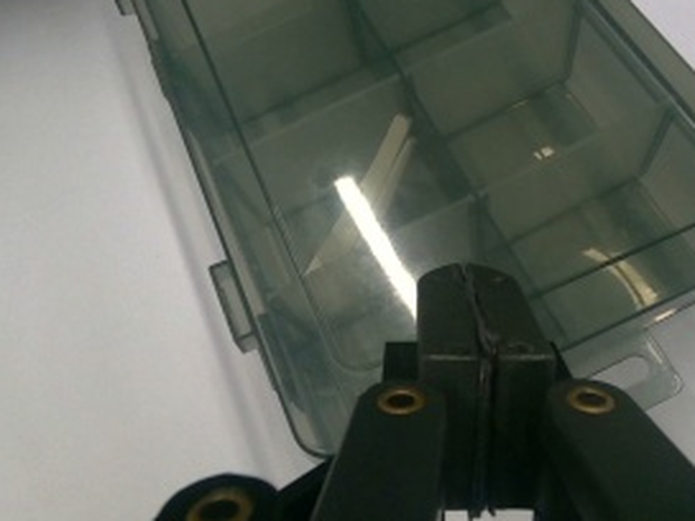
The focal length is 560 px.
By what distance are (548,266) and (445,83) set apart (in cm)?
6.8

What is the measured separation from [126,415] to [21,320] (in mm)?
59

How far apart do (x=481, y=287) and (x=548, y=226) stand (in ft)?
0.302

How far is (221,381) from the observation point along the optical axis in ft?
0.618

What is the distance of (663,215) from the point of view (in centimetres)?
17.3

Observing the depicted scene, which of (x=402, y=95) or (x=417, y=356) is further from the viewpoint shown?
(x=402, y=95)

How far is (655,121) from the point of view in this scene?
0.498 feet

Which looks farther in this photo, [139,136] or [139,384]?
[139,136]

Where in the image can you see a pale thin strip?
(369, 185)

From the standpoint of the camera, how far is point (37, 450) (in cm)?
19.4

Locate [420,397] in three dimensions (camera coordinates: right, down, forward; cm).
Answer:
(1.0, 1.8, 7.2)

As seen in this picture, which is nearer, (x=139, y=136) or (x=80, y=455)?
(x=80, y=455)

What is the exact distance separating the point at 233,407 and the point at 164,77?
11.5 centimetres

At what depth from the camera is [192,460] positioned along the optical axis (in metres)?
0.180

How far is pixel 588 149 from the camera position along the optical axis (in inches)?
6.00

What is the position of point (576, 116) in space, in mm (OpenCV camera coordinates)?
(83, -52, 194)

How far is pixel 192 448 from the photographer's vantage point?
182 millimetres

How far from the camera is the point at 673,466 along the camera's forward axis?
0.054m
